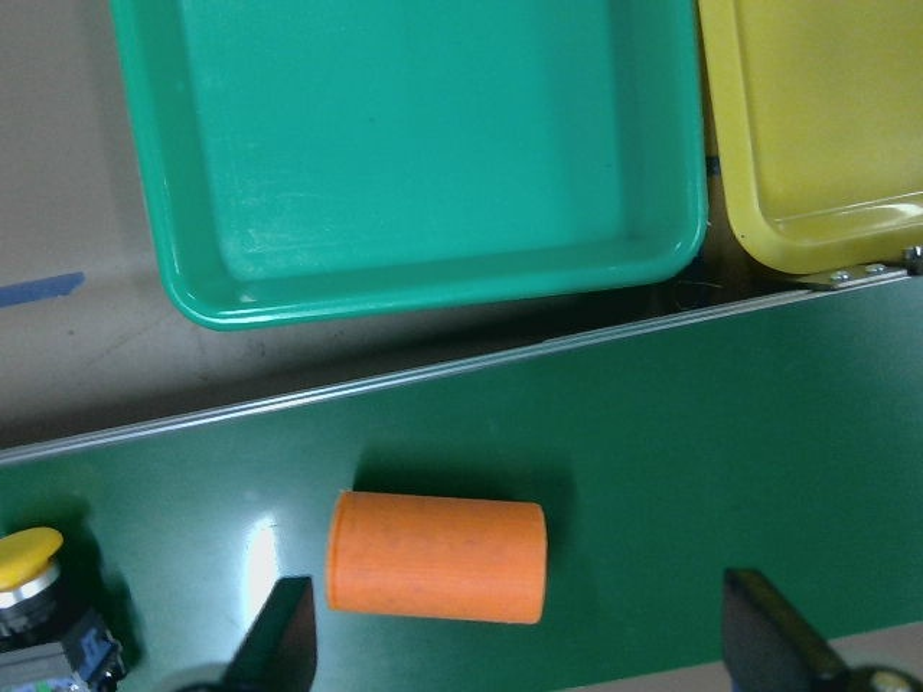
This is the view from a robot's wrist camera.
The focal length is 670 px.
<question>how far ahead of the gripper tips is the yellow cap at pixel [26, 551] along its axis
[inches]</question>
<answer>approx. 3.8 inches</answer>
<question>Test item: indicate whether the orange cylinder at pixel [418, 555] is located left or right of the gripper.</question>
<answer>left</answer>
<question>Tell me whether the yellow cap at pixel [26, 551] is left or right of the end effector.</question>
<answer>left</answer>
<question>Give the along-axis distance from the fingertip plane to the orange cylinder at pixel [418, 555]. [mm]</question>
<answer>approx. 89 millimetres</answer>
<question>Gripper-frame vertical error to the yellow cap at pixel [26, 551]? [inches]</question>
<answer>down 1.2 inches</answer>
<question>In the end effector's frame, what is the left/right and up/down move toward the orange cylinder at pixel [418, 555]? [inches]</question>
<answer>left 1.2 inches, down 1.1 inches</answer>
